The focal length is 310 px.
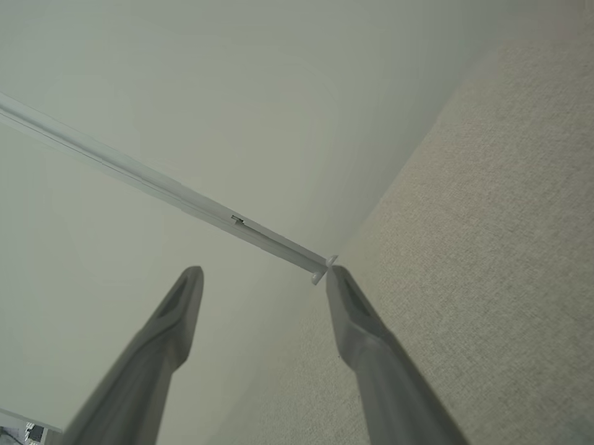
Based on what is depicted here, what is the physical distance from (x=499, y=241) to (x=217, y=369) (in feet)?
2.96

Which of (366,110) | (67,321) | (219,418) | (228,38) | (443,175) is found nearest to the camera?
(443,175)

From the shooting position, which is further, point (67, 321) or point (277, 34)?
point (67, 321)

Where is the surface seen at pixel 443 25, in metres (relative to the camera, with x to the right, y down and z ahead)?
(0.273, -0.368, 0.624)

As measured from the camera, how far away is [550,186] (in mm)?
216

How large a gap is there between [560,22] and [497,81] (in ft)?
0.21

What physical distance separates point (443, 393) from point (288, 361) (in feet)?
0.81

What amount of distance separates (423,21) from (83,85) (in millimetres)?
674

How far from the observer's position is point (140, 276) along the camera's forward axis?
76.5cm

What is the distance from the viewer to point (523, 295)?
0.623 ft

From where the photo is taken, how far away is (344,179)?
0.72 metres

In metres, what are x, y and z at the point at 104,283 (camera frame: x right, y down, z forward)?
(-0.523, 0.164, 0.760)

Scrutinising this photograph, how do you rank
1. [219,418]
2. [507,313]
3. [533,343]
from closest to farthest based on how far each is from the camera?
[533,343] → [507,313] → [219,418]

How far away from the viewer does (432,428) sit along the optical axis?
0.184ft

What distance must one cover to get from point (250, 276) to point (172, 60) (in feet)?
1.71

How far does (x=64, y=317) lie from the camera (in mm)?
784

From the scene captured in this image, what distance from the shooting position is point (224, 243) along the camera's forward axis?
0.76 metres

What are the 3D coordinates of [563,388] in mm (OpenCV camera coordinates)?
(127, 79, 148)

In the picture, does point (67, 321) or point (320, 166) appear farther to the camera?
point (67, 321)

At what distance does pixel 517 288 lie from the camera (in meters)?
0.20

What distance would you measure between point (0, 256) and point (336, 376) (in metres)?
0.93

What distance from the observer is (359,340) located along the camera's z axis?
81 millimetres

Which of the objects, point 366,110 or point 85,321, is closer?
point 366,110
